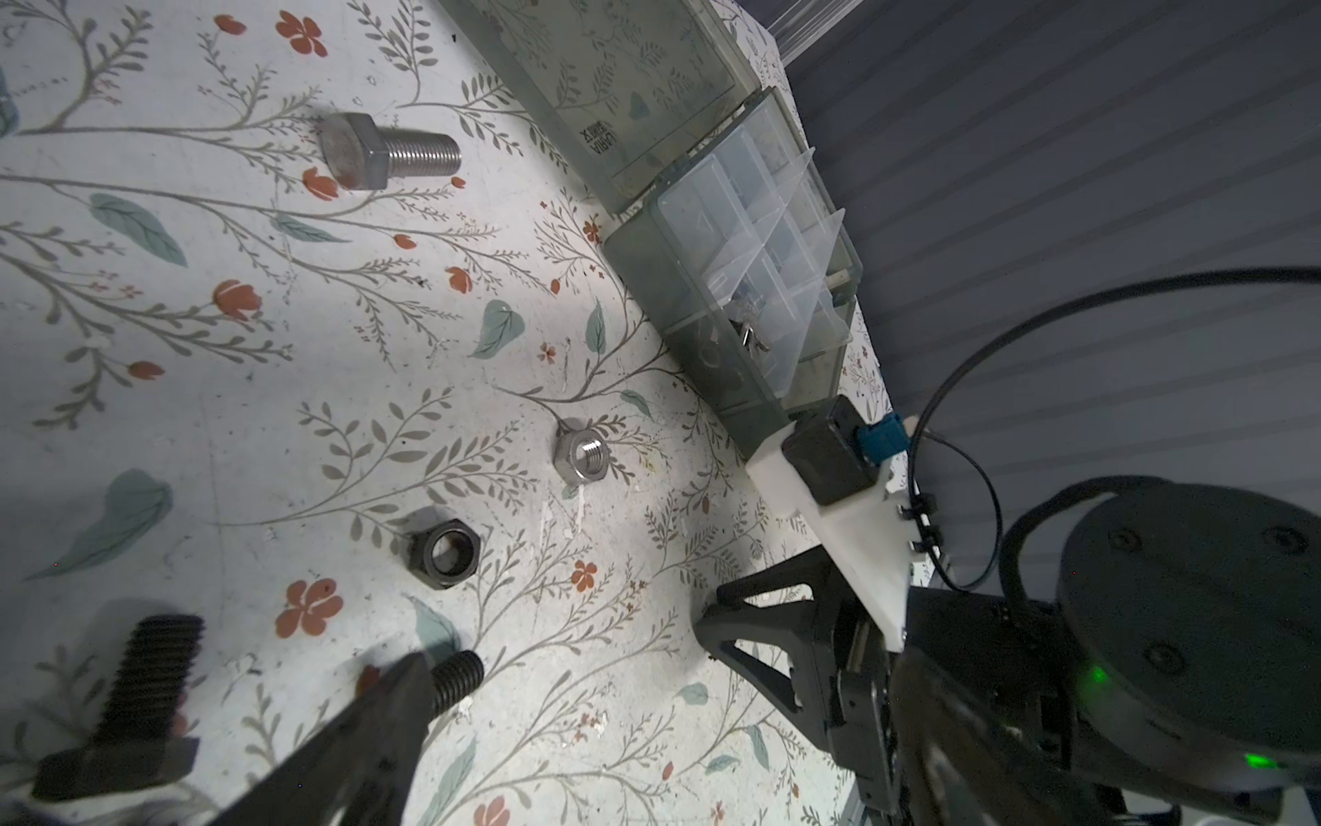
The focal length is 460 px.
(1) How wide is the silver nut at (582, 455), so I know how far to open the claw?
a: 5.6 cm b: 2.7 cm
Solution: b
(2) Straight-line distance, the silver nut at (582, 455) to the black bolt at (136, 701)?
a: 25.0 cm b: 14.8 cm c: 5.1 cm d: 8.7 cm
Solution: b
